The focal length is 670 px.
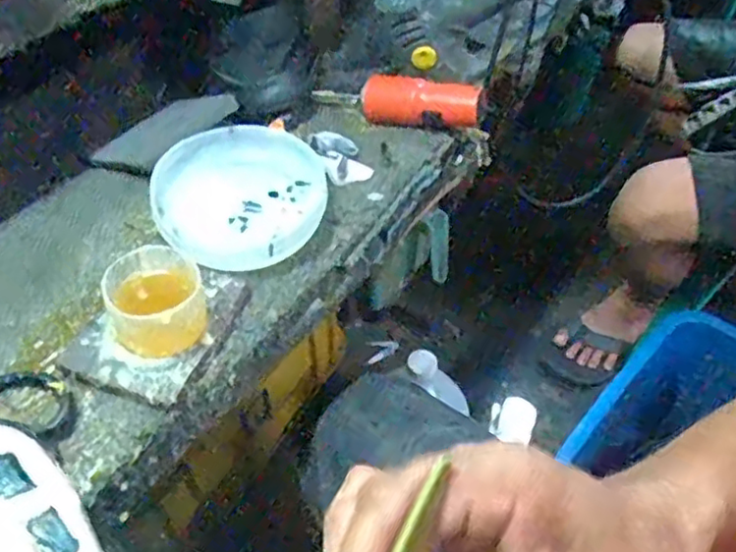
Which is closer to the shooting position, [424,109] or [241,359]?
[241,359]

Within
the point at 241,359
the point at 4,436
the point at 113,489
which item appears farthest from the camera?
the point at 241,359

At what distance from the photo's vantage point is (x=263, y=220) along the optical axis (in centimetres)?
58.7

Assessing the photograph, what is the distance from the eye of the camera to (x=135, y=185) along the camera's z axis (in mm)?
627

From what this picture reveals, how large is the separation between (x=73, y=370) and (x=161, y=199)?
16.3 cm

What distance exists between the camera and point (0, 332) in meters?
0.526

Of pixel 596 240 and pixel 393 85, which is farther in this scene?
pixel 596 240

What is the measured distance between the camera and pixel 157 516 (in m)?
0.466

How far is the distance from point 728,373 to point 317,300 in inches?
23.57

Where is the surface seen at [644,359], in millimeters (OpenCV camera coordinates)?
(372, 113, 894)

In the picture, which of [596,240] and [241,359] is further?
[596,240]

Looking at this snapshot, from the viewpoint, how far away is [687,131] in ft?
2.982

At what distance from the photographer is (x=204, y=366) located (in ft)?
1.639

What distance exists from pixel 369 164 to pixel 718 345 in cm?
53.0

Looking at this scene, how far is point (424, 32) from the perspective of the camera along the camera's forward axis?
2.307ft

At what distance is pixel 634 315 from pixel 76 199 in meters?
0.876

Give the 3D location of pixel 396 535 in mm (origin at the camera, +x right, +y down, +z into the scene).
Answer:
(8, 75, 192)

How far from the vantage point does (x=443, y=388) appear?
34.43 inches

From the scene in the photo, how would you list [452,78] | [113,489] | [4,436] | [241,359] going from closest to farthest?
[4,436], [113,489], [241,359], [452,78]

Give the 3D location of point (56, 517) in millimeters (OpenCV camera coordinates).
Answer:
(-132, 102, 284)

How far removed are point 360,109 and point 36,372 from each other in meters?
0.407

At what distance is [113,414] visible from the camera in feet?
1.563

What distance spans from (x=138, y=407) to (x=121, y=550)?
3.75 inches
